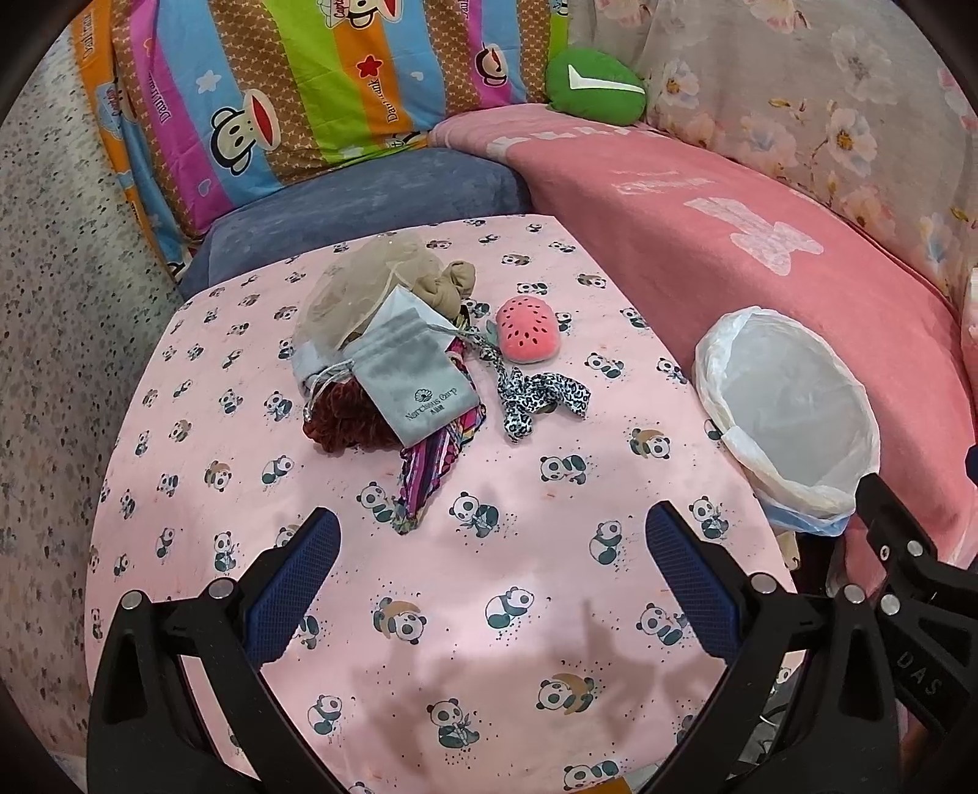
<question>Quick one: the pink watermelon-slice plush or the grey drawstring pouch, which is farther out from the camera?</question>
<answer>The pink watermelon-slice plush.</answer>
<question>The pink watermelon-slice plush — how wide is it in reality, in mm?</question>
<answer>Approximately 56mm.</answer>
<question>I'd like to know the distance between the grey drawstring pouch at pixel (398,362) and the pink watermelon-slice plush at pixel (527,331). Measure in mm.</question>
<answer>Approximately 117mm.</answer>
